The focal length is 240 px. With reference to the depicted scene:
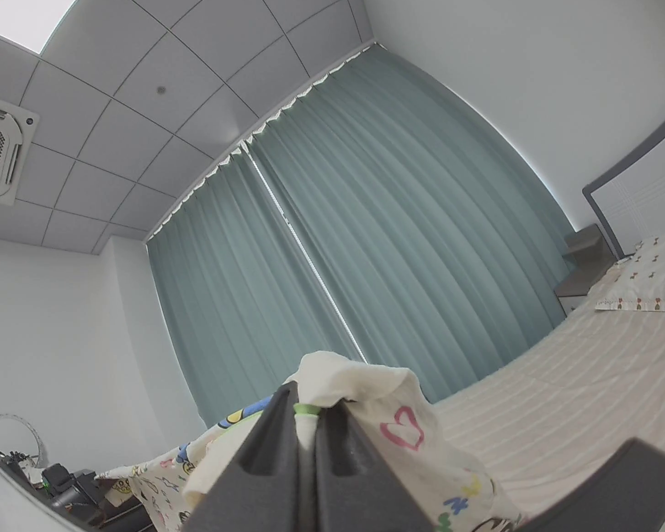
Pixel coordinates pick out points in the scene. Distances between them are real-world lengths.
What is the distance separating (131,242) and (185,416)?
6.504 ft

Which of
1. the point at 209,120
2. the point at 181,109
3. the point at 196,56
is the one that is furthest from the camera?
the point at 209,120

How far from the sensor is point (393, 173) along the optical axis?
1.55m

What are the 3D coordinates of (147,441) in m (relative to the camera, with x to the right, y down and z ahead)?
(-1.608, 1.622, 1.424)

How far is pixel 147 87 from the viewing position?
1071mm

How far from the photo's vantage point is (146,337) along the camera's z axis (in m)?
1.77

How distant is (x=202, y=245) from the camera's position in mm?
2007

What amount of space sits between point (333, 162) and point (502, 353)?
170.0 cm

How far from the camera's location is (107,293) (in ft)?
5.85

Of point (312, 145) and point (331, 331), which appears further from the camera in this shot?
point (312, 145)

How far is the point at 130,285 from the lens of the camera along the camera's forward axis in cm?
187.5

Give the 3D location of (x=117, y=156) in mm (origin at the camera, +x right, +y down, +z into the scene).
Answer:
(-1716, -905, 1322)

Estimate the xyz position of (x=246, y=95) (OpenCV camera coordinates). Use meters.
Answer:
(-0.686, -1.436, 1.622)

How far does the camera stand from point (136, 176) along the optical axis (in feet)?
5.25

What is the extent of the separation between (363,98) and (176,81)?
1441 mm

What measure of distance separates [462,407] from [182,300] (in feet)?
7.70

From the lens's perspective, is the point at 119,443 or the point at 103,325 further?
the point at 103,325

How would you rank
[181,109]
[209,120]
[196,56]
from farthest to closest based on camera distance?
[209,120]
[181,109]
[196,56]

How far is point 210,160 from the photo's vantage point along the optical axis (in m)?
2.00

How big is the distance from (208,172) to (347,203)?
4.950 feet

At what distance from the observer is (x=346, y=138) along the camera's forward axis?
1682mm

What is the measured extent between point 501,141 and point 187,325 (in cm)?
299.3

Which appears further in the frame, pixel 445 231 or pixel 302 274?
pixel 302 274
